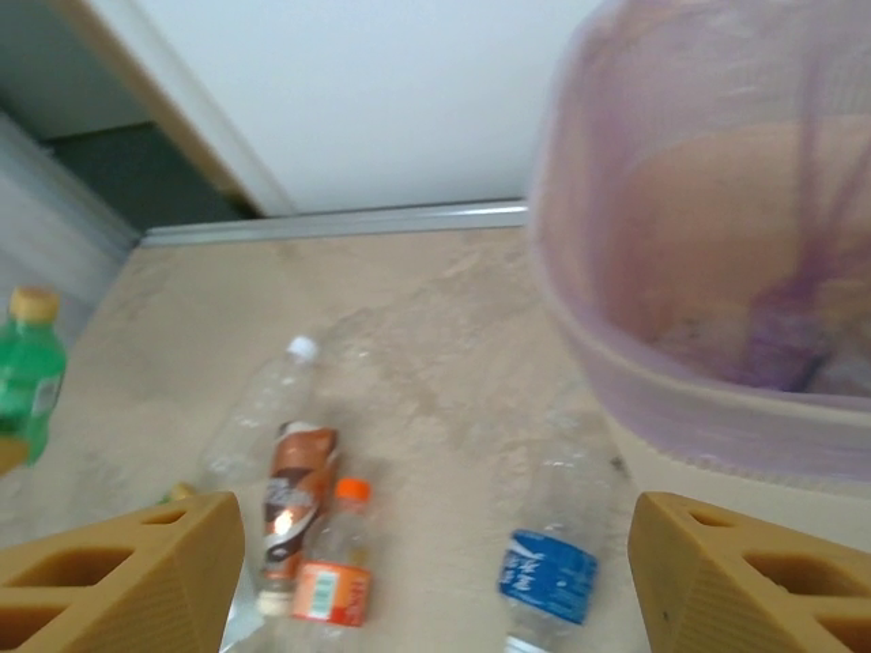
1. Should you shift left or right to be lined up with the orange cap near 351,489?
left
2. Checking alignment with the green bottle near 31,350: does the arm go left or right?
left
3. From the tips of the fingers, how far forward along the approach axis is the orange cap near 351,489? A rough figure will do.
286 millimeters
4. Give the lateral move that would center the gripper on the brown-label bottle near 306,449. A rough figure will do.
left: 119 millimeters
5. how far forward along the gripper's axis is the brown-label bottle near 306,449 relative to the finger tips
A rough figure will do.
315 millimeters
